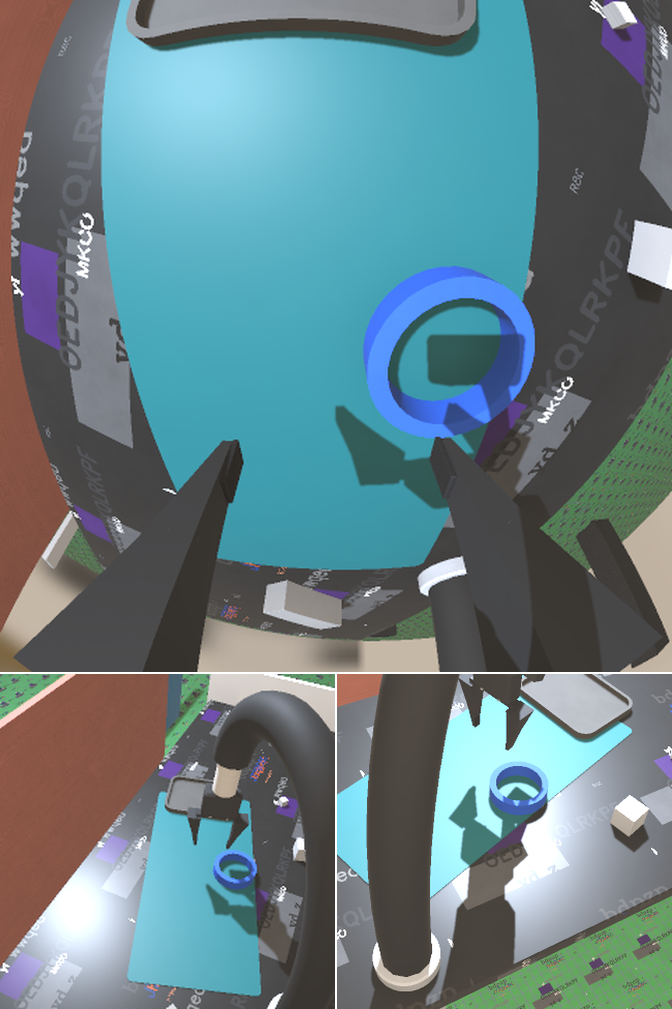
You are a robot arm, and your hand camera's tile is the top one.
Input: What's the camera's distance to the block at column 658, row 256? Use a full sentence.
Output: The block at column 658, row 256 is at a depth of 12.4 cm.
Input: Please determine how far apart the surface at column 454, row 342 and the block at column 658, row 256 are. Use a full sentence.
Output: The 3D distance between the surface at column 454, row 342 and the block at column 658, row 256 comes to 16.3 cm.
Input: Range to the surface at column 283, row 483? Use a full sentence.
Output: The distance between the lens and the surface at column 283, row 483 is 22.5 cm.
